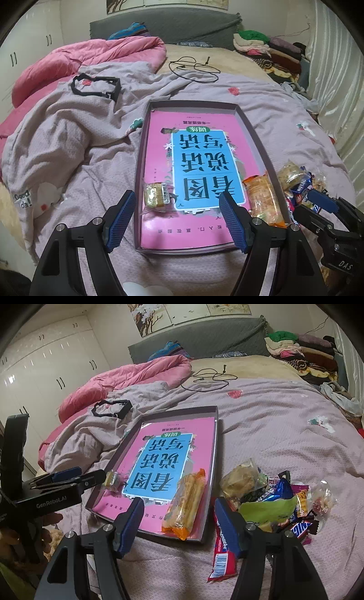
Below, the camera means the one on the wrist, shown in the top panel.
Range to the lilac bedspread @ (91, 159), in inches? roughly 9.9 in
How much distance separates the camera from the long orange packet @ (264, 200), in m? roughly 0.176 m
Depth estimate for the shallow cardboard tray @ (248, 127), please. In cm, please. roughly 28.8 cm
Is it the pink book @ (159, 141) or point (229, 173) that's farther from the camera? the pink book @ (159, 141)
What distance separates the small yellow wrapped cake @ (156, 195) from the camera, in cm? roughly 17.8 cm
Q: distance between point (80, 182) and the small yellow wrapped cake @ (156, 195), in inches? roughly 6.3 in
